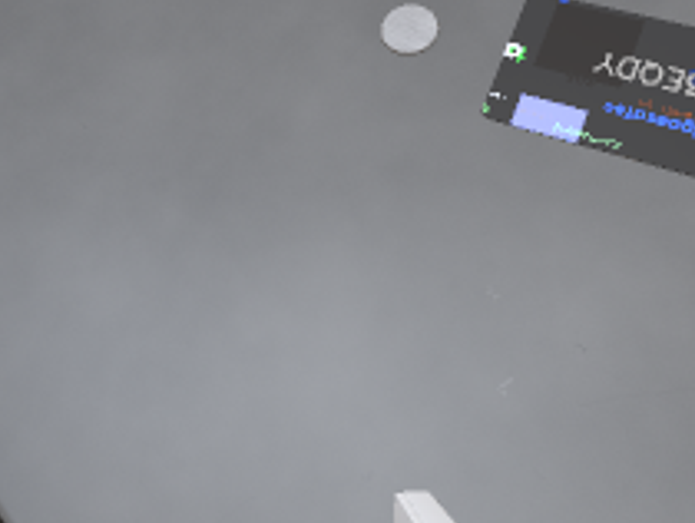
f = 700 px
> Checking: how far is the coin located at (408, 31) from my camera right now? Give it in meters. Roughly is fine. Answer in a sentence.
It's roughly 0.28 m from the lens.
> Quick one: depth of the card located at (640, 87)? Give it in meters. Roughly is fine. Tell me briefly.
Around 0.27 m.
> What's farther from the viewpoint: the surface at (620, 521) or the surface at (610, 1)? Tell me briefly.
The surface at (610, 1).
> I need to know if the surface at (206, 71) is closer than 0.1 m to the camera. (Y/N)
N
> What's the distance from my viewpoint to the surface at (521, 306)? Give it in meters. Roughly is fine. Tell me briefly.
Close to 0.25 m.
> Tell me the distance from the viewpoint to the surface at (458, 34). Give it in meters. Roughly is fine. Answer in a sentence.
The depth is 0.28 m.
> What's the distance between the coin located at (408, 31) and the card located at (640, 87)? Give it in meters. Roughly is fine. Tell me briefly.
0.08 m
